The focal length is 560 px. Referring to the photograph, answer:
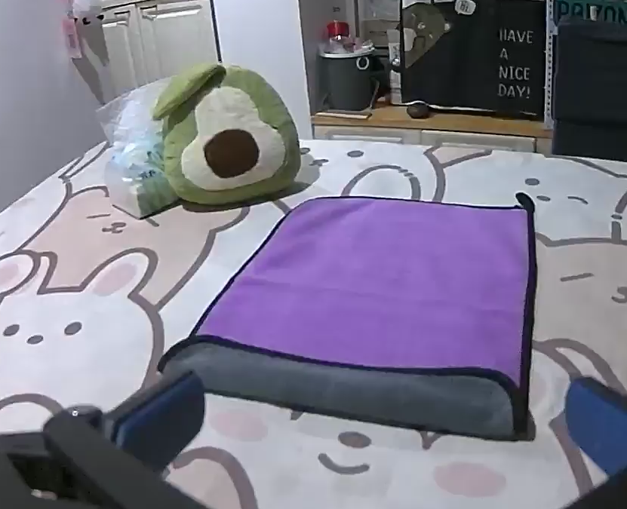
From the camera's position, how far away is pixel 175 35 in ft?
8.363

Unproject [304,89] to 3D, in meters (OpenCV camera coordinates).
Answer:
(-0.051, -0.736, 2.439)

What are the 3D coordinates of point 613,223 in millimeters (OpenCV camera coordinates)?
(344, -36, 582)

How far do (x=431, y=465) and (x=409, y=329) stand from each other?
0.466 ft

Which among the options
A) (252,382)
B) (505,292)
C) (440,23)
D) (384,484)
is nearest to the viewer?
(384,484)

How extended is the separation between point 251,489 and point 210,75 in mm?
522

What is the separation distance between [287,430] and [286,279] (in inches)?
7.47

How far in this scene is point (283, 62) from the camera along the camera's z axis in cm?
240.5

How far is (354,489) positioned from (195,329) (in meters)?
0.229

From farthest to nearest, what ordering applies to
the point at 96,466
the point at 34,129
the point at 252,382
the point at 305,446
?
the point at 34,129, the point at 252,382, the point at 305,446, the point at 96,466

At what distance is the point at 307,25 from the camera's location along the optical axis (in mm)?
2319

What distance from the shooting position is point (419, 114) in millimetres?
2345

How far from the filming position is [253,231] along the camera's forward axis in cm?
66.5

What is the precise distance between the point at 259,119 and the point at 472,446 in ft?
1.610

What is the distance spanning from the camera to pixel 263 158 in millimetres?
704

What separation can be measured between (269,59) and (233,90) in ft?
6.048

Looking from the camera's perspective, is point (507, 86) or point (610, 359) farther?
point (507, 86)

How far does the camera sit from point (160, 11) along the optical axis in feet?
8.219

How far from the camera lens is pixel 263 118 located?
707mm

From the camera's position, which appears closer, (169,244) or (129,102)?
(169,244)

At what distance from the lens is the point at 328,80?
2.465 meters

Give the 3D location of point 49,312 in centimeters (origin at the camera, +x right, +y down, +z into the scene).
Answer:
(-29.6, 6.4, 57.5)

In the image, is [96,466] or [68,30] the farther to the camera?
[68,30]
